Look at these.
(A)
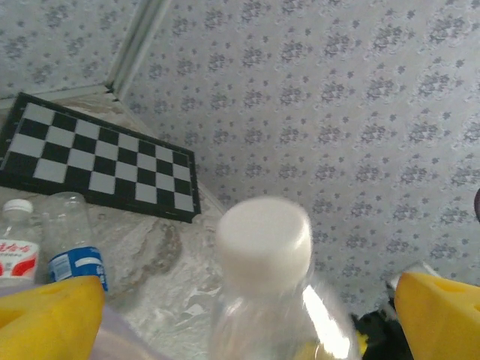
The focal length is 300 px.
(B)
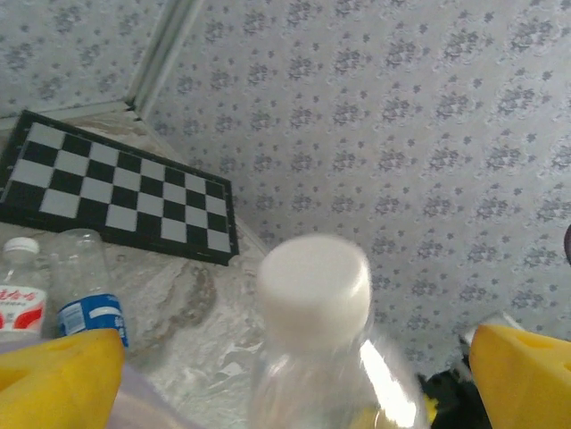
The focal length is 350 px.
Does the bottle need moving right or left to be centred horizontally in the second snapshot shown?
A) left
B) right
B
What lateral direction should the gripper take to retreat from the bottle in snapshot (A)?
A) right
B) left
A
